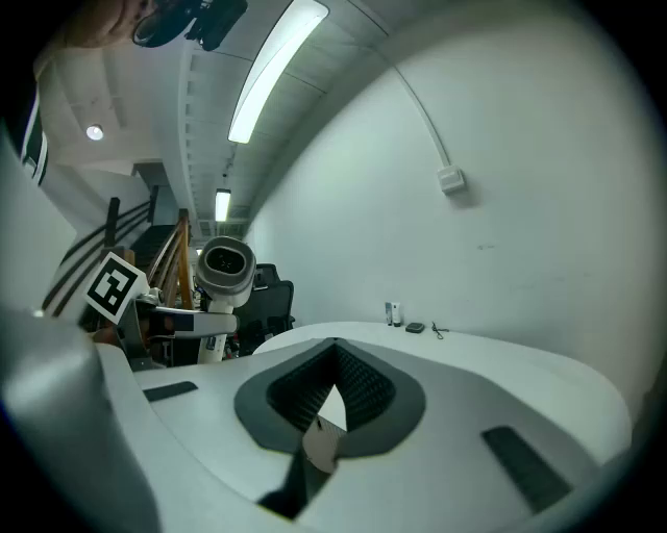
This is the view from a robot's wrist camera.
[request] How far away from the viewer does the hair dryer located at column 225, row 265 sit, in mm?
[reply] about 173 mm
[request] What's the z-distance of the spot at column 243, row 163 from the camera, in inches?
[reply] about 73.3 in
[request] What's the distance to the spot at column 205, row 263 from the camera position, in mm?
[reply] about 148 mm
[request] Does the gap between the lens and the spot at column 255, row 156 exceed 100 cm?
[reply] yes
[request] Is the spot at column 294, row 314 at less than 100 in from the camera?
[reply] yes
